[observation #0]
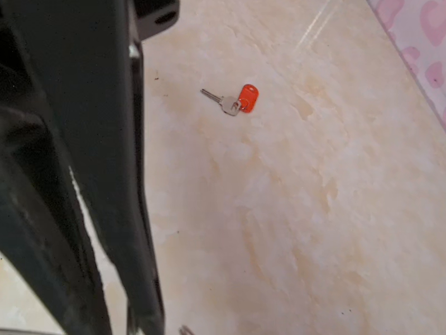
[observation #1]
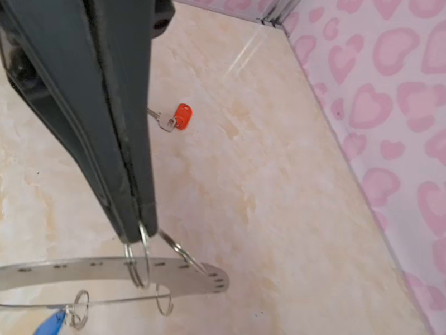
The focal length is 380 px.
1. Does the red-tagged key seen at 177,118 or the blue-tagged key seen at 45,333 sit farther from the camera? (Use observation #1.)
The red-tagged key
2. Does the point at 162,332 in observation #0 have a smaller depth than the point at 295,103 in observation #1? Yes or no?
Yes
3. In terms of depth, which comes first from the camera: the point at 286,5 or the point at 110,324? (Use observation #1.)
The point at 110,324
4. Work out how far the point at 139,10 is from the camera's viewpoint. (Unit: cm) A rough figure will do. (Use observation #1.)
Around 10 cm
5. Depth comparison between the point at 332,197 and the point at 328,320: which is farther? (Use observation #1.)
The point at 332,197
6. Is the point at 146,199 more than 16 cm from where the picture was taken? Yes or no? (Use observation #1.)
No
